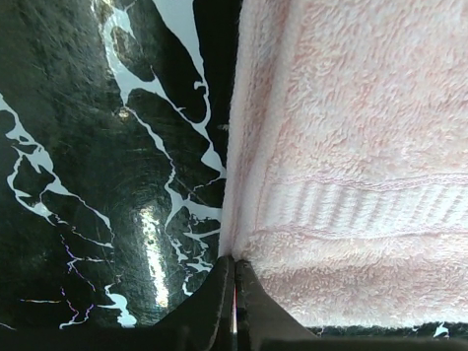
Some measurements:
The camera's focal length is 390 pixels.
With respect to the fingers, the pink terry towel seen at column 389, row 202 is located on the right.
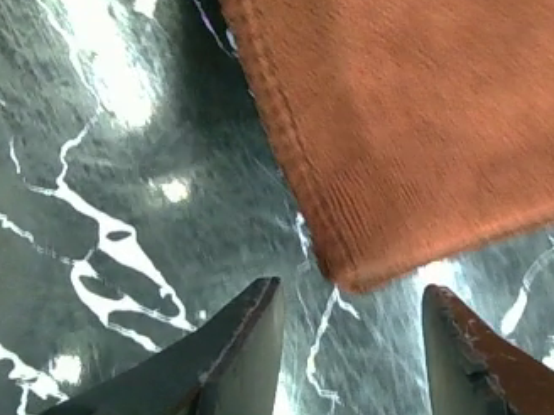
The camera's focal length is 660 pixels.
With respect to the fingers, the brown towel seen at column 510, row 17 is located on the right.
